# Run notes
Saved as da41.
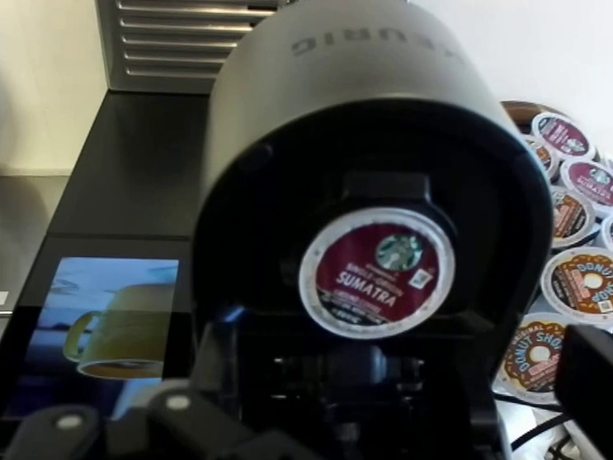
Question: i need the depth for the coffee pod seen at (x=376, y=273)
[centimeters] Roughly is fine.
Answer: 20 cm

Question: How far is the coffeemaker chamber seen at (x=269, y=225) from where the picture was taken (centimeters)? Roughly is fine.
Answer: 19 cm

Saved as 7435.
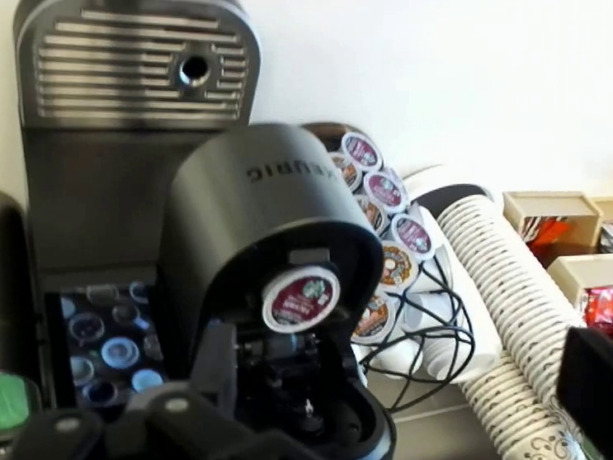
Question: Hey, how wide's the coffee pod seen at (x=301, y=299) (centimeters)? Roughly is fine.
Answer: 5 cm

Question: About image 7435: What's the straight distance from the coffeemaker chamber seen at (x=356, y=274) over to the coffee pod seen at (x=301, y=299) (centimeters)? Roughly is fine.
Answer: 5 cm

